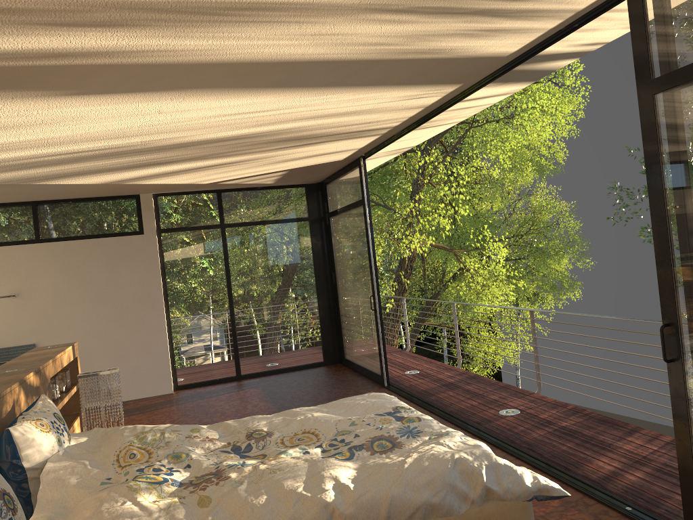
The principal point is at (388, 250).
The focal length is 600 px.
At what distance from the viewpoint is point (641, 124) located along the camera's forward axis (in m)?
2.63

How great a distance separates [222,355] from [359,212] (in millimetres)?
2728

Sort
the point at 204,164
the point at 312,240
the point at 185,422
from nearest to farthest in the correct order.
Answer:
1. the point at 204,164
2. the point at 185,422
3. the point at 312,240

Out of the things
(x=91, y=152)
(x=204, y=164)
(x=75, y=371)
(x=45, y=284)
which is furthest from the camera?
(x=45, y=284)

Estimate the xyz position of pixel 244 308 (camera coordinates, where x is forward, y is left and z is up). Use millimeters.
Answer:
(7813, 1878, -749)

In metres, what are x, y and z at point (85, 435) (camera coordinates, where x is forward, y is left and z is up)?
(3.09, 1.57, -0.95)

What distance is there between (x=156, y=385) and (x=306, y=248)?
2532 mm

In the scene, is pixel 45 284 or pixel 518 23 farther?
pixel 45 284

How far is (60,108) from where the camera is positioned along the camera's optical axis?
90.0 inches

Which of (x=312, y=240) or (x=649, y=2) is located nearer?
(x=649, y=2)

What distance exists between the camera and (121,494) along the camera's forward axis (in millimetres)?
2170

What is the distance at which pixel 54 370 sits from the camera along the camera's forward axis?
399 centimetres

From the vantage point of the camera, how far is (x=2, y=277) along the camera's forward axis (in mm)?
6815

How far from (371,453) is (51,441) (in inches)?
56.8

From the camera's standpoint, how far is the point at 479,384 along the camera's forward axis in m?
6.08

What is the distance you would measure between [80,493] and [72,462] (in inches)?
10.2

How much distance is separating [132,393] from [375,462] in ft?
18.8

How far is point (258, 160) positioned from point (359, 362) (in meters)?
3.26

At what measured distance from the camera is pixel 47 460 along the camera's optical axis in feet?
8.60

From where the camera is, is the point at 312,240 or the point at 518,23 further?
the point at 312,240

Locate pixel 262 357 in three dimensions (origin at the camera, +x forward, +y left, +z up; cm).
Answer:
(786, 166, -139)

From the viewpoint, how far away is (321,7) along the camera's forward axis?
76.8 inches

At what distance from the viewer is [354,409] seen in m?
3.34
